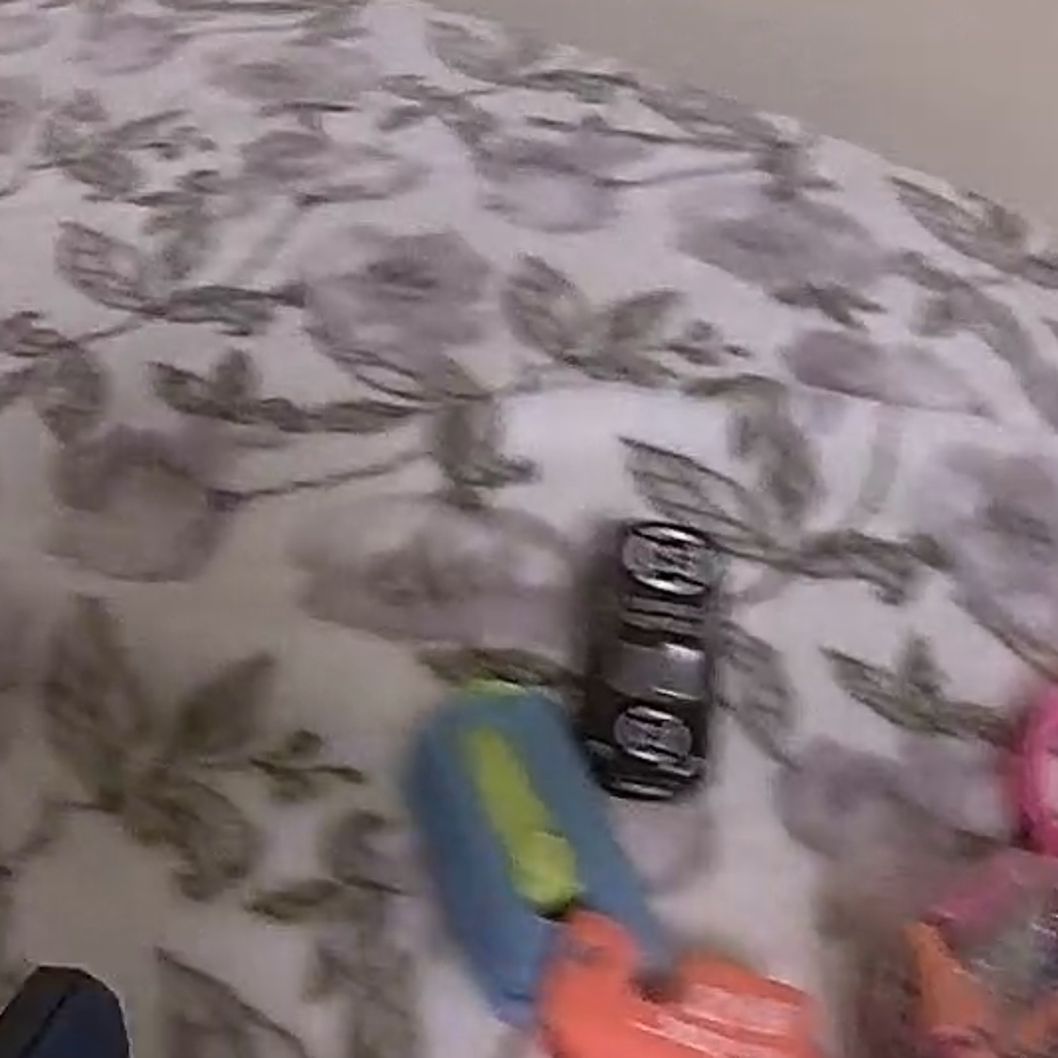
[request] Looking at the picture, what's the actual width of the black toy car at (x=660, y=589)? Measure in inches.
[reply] Approximately 1.1 in.
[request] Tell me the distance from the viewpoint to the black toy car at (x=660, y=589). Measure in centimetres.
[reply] Approximately 28.4 cm.
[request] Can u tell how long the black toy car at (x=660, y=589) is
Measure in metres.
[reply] Approximately 0.067 m.
